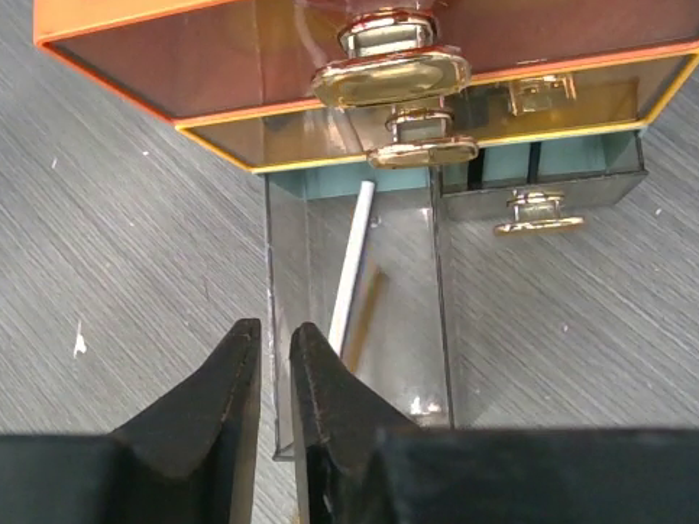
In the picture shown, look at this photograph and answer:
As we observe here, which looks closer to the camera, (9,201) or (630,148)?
(630,148)

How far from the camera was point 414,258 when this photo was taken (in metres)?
0.338

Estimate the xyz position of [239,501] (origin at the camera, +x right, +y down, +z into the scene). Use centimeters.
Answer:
(-1.8, 3.9, 10.0)

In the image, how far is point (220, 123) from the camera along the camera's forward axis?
8.27 inches

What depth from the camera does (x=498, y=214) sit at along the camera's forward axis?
0.328 metres

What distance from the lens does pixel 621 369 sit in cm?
31.2

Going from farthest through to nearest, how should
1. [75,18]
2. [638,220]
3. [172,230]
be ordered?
[172,230] > [638,220] > [75,18]

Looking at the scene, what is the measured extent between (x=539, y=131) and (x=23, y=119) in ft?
1.104

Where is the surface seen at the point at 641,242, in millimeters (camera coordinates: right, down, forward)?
(139, -9, 315)

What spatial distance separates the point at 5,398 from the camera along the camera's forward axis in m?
0.387

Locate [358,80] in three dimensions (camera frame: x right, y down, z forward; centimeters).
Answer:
(0.2, -4.4, 15.1)

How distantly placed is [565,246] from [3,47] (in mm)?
388

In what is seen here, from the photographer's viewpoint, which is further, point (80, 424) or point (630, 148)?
point (80, 424)

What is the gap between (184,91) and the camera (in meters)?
0.181

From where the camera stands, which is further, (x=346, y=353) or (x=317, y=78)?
(x=346, y=353)

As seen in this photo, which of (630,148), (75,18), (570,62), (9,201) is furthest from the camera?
(9,201)

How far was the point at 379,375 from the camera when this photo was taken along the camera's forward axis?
0.336m

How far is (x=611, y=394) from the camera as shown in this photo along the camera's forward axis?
1.022 ft

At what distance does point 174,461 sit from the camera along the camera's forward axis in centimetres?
6.7

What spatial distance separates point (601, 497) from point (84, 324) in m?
0.390

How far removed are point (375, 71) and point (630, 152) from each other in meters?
0.174

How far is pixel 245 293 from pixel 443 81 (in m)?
0.228

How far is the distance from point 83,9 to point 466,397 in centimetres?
25.6
